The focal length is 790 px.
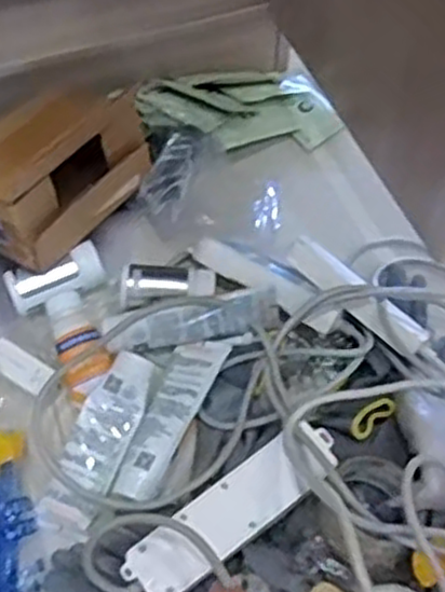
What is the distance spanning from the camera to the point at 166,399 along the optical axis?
77.4 cm

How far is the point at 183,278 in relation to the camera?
81.5 centimetres

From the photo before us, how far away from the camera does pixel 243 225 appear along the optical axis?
0.875m

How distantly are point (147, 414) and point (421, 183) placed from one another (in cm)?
34.1

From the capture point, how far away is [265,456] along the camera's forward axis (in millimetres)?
711

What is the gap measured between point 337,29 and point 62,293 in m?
0.386

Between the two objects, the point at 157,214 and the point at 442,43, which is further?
the point at 157,214

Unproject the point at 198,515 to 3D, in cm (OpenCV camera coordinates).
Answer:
(-2.0, 18.7, 69.9)

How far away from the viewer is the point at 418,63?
0.663 m

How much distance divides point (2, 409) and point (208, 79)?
0.435m

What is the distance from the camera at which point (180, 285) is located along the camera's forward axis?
812 millimetres

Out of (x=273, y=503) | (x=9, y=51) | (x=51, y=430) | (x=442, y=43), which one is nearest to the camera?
(x=442, y=43)

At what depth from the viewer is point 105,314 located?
0.834 metres

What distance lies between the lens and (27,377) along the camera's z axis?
78.4 centimetres

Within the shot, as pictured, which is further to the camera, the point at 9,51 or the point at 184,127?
the point at 9,51

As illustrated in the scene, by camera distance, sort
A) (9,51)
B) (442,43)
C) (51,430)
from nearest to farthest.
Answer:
(442,43) → (51,430) → (9,51)

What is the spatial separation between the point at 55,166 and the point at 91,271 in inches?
4.61

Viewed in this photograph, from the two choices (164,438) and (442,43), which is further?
(164,438)

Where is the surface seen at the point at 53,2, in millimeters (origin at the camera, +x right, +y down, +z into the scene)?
(-215, -371, 978)

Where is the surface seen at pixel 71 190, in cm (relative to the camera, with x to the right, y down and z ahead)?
(-15.6, -11.0, 81.9)

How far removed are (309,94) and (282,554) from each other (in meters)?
0.547

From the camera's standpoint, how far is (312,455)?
69.2 centimetres

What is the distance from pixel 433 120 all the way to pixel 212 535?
1.338 feet
